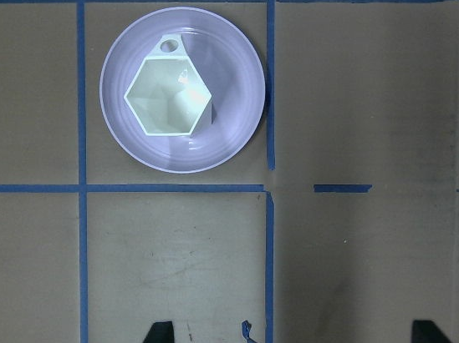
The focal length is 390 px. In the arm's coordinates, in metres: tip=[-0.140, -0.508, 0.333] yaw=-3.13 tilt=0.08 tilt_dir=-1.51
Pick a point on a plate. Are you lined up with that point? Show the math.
Plate: pixel (224, 57)
Going straight down, the gripper lands at: (275, 222)
Offset right in the picture ~ -0.064 m
Offset up in the picture ~ 0.211 m
Picture right, in the arm's axes = (cos(yaw), sin(yaw)) = (cos(-3.13), sin(-3.13)) = (-1.000, -0.012)
Picture up, in the arm's axes = (-sin(yaw), cos(yaw)) = (0.012, -1.000)
Move = offset right * picture right + offset up * picture up = -0.064 * (-1.000, -0.012) + 0.211 * (0.012, -1.000) = (0.067, -0.210) m
Goal = tip + move = (-0.140, -0.508) + (0.067, -0.210) = (-0.073, -0.718) m
Length of the move = sqrt(0.067**2 + (-0.210)**2) = 0.220 m
Lined up (within 0.02 m)? 0.220 >= 0.02, so no
